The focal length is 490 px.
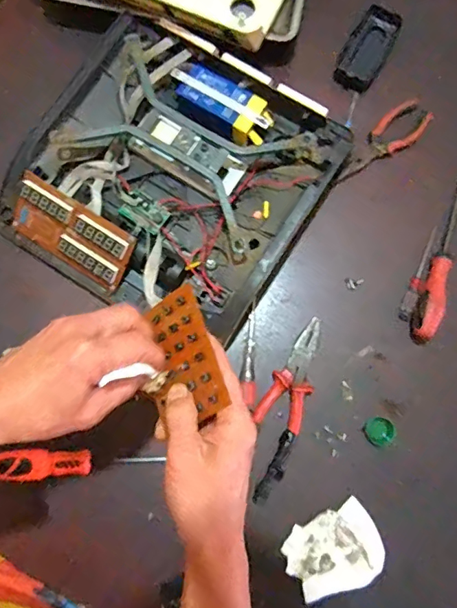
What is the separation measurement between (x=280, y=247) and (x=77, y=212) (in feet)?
0.749

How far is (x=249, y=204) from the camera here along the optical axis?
0.575 meters

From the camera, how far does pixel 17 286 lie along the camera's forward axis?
60.3cm

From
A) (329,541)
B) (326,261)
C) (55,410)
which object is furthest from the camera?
(326,261)

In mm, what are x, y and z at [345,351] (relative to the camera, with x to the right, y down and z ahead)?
(138, 56, 577)

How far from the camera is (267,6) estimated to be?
0.599 m

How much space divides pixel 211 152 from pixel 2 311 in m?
0.322

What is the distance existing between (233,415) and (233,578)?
0.108m

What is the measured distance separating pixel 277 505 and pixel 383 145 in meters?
0.455

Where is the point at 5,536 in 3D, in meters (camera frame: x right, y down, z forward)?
(-0.246, 0.256, 0.543)

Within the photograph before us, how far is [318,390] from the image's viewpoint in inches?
22.60

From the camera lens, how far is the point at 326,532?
53.4 cm

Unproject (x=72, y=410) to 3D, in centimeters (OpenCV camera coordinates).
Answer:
(-10.9, 7.5, 34.2)

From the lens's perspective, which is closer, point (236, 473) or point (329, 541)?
point (236, 473)

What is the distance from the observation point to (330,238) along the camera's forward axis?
1.986 ft

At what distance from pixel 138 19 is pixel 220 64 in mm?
114

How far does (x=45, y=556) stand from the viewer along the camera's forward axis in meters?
0.543

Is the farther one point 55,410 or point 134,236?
point 134,236

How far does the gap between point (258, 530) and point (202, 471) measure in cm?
24.0

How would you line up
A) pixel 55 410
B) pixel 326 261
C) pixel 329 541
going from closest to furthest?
pixel 55 410 → pixel 329 541 → pixel 326 261

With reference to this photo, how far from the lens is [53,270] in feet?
1.949

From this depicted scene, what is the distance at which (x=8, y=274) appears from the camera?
0.600 m

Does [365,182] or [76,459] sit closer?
[76,459]
